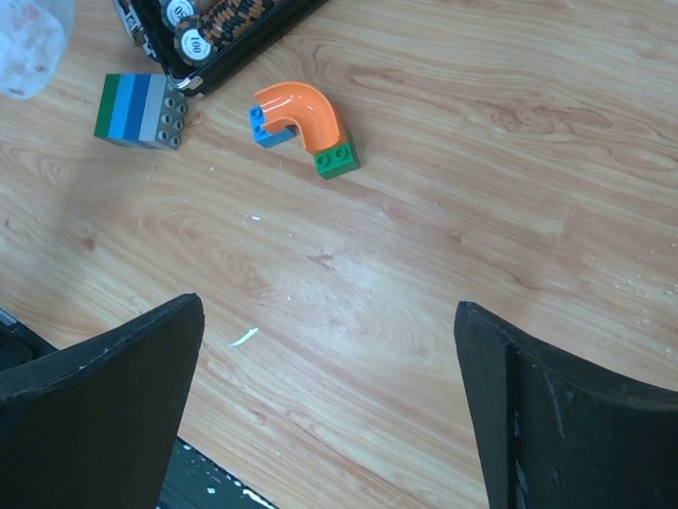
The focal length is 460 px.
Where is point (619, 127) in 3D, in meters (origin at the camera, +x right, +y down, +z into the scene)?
(0.198, -0.089, 0.315)

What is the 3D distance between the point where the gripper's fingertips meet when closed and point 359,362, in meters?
0.227

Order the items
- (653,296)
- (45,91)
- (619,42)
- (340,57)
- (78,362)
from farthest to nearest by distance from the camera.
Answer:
(45,91), (340,57), (619,42), (653,296), (78,362)

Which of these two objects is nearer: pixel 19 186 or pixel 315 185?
pixel 315 185

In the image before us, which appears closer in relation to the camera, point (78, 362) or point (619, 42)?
point (78, 362)

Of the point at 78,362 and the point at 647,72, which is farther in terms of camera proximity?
the point at 647,72

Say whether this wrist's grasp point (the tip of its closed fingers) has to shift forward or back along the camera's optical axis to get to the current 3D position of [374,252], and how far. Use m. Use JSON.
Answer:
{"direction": "forward", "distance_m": 0.219}

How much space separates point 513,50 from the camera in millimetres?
346

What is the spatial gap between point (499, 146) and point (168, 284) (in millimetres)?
319

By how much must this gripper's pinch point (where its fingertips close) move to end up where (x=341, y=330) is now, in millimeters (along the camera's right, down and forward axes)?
(6, 45, 223)

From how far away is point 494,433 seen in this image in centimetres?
10.8

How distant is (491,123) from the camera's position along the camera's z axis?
13.63 inches

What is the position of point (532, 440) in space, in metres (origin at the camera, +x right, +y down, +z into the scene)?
(0.037, 0.035, 0.085)

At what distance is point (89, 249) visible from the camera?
475 millimetres

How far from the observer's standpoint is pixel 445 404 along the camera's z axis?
0.338 m

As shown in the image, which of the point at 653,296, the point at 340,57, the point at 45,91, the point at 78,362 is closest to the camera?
the point at 78,362

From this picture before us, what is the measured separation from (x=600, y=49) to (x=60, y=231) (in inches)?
20.98

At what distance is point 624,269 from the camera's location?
30.6 centimetres

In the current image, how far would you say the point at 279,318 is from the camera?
1.288 feet

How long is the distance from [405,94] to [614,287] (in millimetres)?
215

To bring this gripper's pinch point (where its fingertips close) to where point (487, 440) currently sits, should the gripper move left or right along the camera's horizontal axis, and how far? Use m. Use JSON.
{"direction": "right", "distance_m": 0.041}

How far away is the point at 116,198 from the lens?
18.44 inches

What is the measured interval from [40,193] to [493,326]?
0.549 m

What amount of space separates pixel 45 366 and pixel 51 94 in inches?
21.47

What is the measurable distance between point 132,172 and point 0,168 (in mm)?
202

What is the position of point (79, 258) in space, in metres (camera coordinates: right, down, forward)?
(-0.272, 0.004, 0.478)

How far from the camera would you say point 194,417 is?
1.351 ft
